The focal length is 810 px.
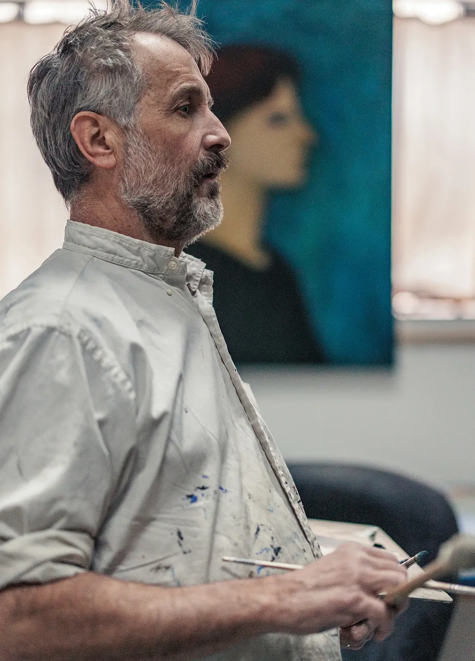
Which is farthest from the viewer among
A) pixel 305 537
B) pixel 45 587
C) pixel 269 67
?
pixel 269 67

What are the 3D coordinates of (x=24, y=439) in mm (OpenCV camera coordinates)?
(-192, 99, 731)

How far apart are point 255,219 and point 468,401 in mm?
960

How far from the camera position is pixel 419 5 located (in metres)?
2.79

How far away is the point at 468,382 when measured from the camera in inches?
110

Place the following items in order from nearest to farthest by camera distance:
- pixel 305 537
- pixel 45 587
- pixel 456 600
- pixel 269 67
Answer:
pixel 45 587
pixel 305 537
pixel 456 600
pixel 269 67

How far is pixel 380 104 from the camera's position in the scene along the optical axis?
2723mm

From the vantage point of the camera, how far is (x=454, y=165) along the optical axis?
110 inches

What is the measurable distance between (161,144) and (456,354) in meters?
2.02

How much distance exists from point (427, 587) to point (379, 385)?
1993mm

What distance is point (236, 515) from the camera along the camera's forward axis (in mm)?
852

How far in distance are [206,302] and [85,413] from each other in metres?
0.33

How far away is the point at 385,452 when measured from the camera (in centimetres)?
280

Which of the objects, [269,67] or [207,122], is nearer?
[207,122]

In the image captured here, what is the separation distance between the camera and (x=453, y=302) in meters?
2.82

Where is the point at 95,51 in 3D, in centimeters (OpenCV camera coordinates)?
(-17, -33, 98)

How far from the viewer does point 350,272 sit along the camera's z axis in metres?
2.75

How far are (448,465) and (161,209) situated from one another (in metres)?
2.10

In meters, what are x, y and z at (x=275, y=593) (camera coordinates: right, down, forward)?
(0.04, 0.24, 0.75)

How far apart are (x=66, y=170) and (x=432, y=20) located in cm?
214

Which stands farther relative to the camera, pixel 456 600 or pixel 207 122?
pixel 456 600

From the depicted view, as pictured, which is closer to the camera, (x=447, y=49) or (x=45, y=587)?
(x=45, y=587)

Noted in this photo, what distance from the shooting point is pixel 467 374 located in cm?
280
